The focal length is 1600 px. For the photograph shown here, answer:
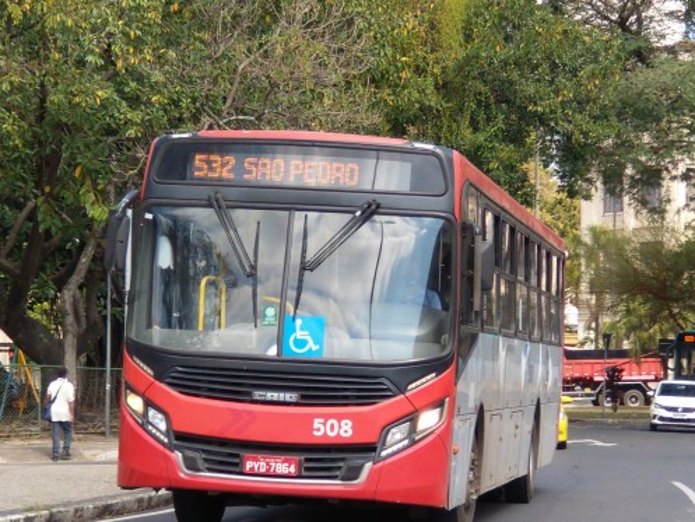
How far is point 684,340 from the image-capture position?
53.8m

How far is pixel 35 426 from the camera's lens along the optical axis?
94.5 feet

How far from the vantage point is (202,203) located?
12.6 meters

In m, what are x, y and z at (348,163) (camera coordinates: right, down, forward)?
(0.01, -0.78, 12.73)

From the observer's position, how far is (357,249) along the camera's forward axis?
12.4 metres

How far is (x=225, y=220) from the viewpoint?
41.1ft

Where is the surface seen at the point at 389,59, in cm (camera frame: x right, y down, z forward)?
(81, -388, 3071)

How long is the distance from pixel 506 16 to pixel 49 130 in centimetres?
1493

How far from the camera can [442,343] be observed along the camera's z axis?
12.4 meters

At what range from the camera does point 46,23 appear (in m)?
24.5

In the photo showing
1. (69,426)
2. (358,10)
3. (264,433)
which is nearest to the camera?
(264,433)

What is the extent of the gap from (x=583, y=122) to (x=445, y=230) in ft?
84.3

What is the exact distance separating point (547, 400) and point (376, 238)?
28.9 ft

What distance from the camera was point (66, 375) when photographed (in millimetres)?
26440

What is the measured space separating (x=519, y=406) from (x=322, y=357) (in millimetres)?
5923

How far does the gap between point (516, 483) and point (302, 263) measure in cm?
739

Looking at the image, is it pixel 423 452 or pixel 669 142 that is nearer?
pixel 423 452

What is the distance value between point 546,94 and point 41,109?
14.7 m

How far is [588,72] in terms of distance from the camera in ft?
123

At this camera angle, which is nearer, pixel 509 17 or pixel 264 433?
pixel 264 433

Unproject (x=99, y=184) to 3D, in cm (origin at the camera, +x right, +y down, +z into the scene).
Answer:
(-415, -129, 2675)

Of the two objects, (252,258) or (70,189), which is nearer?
(252,258)

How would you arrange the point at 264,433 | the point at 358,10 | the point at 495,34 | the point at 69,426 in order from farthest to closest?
the point at 495,34 → the point at 358,10 → the point at 69,426 → the point at 264,433
